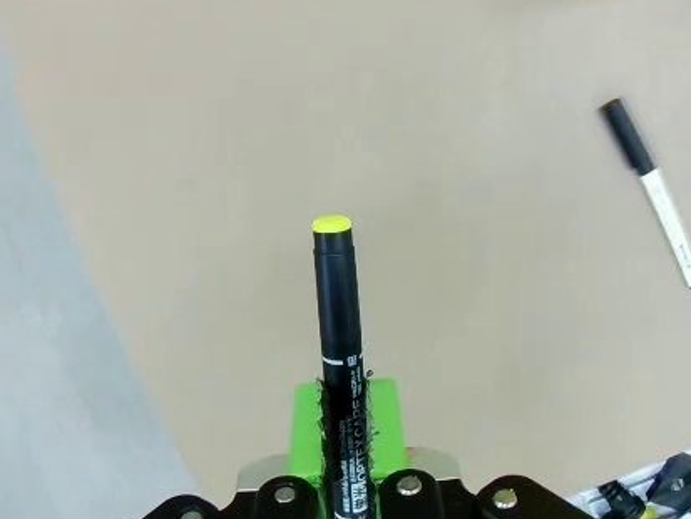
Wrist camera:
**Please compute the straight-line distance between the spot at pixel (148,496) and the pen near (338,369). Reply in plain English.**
The real-world distance between the spot at pixel (148,496) and the pen near (338,369) is approximately 1.747m.

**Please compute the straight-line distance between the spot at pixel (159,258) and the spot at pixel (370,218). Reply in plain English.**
The real-world distance between the spot at pixel (159,258) and the spot at pixel (370,218) is approximately 0.159m.

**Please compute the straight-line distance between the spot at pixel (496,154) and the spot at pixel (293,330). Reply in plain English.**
The real-world distance between the spot at pixel (496,154) and the spot at pixel (293,330) is approximately 0.184m.

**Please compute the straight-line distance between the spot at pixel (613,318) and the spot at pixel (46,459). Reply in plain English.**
The real-world distance between the spot at pixel (613,318) and the spot at pixel (46,459) is approximately 1.804m.

